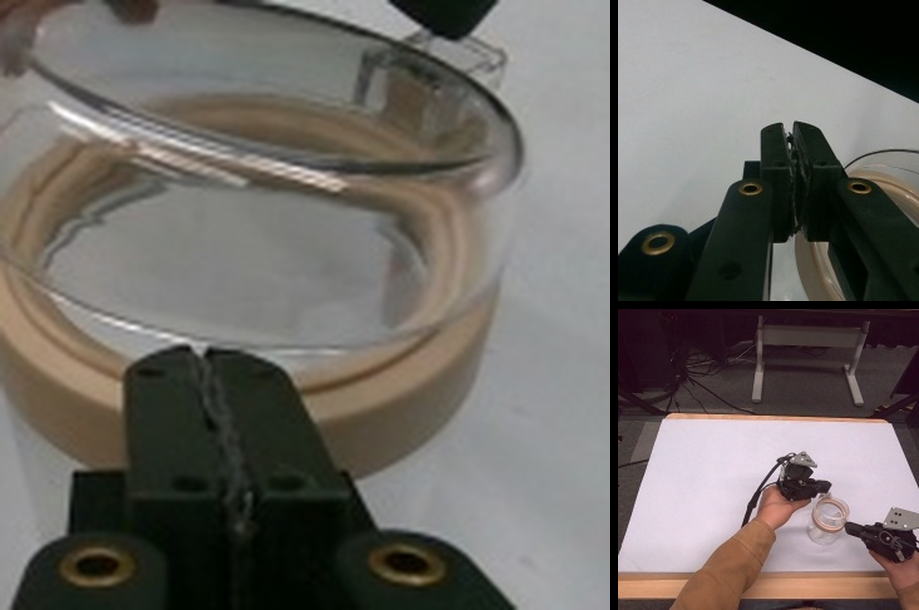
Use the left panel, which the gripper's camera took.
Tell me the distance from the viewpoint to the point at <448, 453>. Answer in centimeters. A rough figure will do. 23 centimeters.
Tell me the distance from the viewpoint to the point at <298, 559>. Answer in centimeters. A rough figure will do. 8 centimeters.
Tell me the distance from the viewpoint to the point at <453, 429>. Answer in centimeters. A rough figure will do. 23 centimeters.
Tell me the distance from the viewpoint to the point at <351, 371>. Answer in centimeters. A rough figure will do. 12 centimeters.
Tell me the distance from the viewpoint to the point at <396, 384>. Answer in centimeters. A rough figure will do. 12 centimeters.
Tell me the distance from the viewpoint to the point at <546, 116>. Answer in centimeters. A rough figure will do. 34 centimeters.
